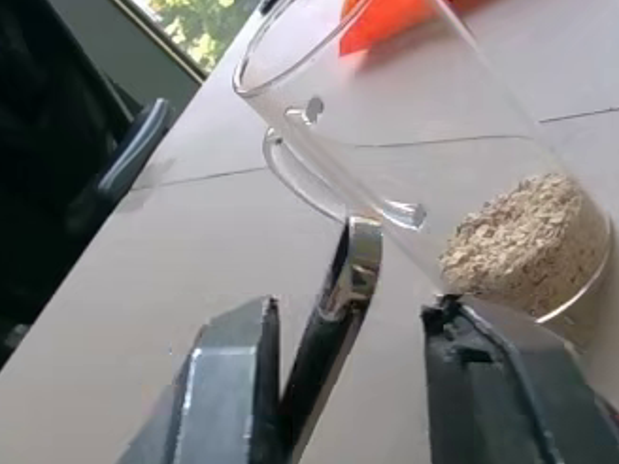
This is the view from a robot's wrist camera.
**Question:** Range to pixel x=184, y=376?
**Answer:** 2.9 in

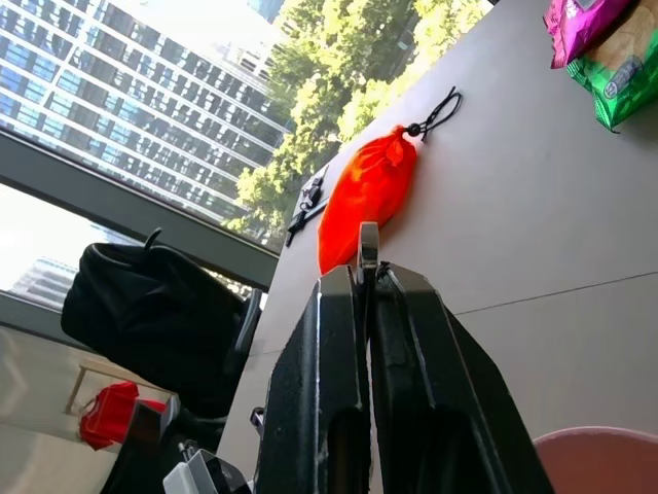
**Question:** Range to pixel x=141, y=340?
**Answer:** 38.8 in

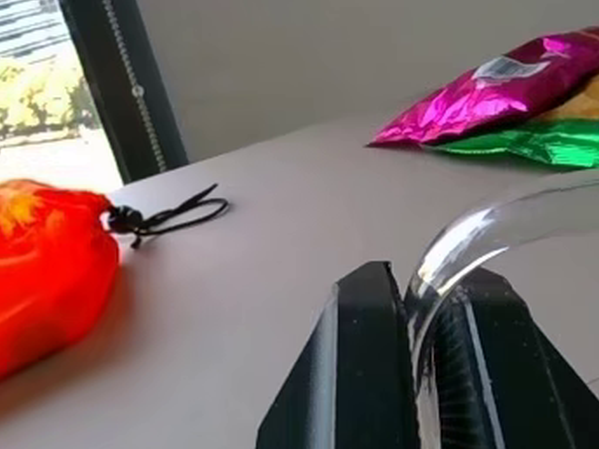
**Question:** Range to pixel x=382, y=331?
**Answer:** 2.9 in

